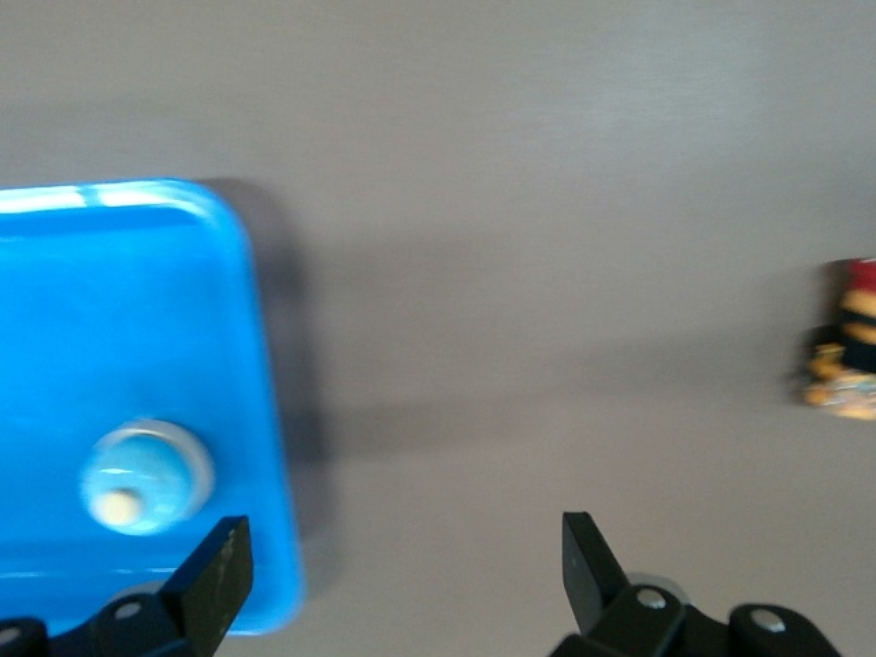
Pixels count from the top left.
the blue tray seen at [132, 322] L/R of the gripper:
left
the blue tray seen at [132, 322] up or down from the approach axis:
up
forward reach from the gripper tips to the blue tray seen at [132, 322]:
0.138 metres
